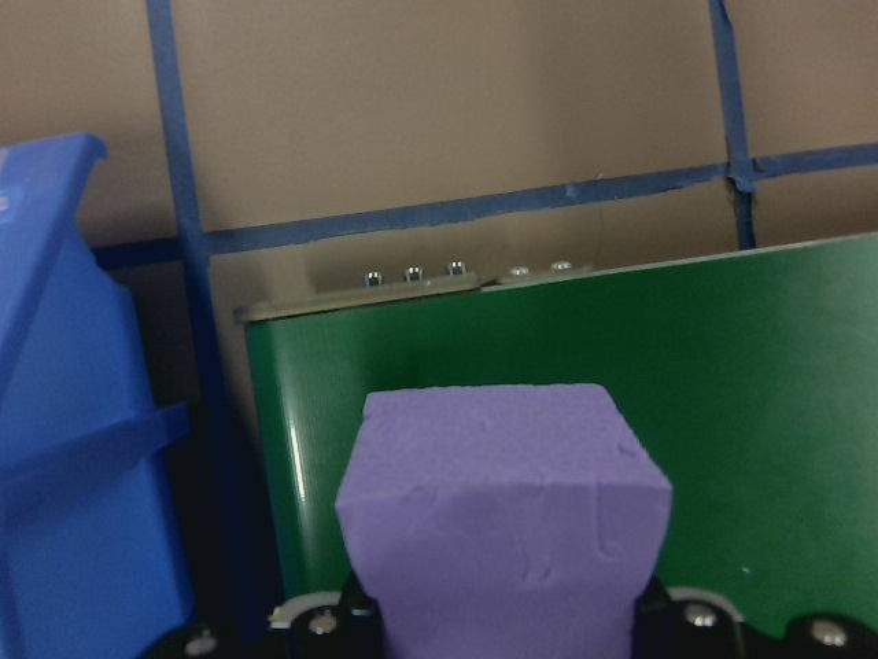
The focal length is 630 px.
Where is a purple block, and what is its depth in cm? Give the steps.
Location: (504, 508)
Endpoints: (340, 521), (666, 521)
Apparent span = 666 - 340 = 326 px
Actual span ≈ 5.9 cm
Depth = focal length · actual span / apparent span = 630 · 5.9 / 326 = 11.4 cm
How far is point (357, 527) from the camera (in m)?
0.116
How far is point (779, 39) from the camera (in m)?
0.267
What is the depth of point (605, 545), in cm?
11.6
